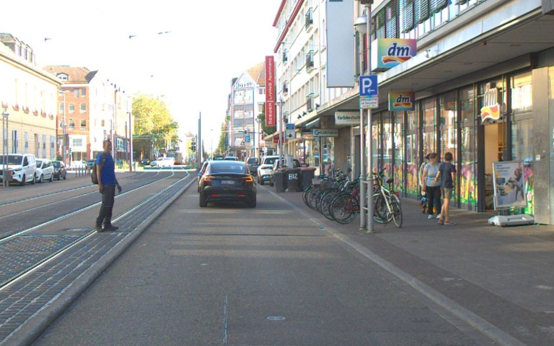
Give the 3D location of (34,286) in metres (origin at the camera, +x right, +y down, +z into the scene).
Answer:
(-2.86, 1.27, 9.50)

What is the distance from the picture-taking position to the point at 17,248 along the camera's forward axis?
45.4ft

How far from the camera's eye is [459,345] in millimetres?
7172

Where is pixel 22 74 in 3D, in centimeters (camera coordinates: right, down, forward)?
(-2144, -792, 6766)

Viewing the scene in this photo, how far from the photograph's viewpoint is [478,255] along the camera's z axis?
13.2 metres

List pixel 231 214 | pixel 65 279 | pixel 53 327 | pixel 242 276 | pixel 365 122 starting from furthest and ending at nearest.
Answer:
1. pixel 365 122
2. pixel 231 214
3. pixel 242 276
4. pixel 65 279
5. pixel 53 327

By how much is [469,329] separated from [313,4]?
4957cm

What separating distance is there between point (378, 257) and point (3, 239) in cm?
719

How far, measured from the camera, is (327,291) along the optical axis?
389 inches

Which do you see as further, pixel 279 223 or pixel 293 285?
pixel 279 223

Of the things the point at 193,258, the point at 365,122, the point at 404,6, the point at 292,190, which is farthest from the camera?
the point at 292,190

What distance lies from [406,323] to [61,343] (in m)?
3.32

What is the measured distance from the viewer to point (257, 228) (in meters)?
18.6

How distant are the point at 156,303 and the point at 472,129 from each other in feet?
49.7

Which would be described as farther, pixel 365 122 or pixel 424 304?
pixel 365 122

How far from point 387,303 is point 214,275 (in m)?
2.90

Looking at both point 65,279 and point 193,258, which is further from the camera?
point 193,258

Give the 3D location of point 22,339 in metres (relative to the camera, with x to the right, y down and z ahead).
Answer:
(-2.09, 1.30, 6.64)

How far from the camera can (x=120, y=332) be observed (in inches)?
290

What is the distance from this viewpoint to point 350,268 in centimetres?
1195

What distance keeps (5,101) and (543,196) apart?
5262 centimetres

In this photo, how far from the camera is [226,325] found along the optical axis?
7.73 metres

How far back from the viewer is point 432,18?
987 inches
